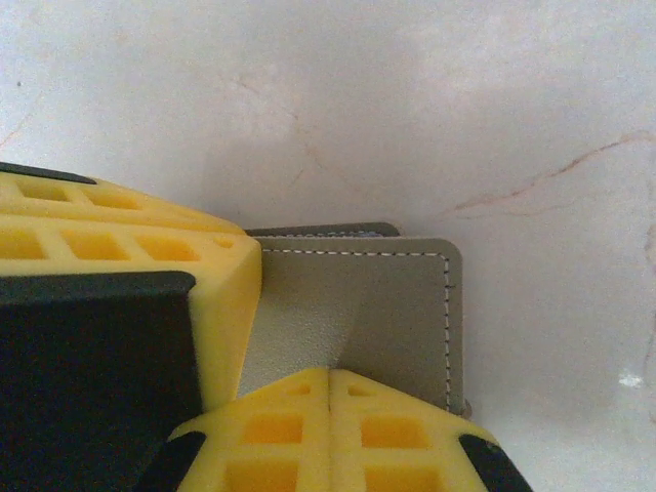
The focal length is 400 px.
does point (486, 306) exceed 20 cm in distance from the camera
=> No
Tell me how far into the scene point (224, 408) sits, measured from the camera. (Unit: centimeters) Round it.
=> 7 cm
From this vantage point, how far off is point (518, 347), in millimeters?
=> 91 mm
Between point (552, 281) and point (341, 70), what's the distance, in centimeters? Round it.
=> 7 cm
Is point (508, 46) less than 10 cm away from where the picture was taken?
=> Yes
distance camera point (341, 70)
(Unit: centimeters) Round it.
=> 9 cm
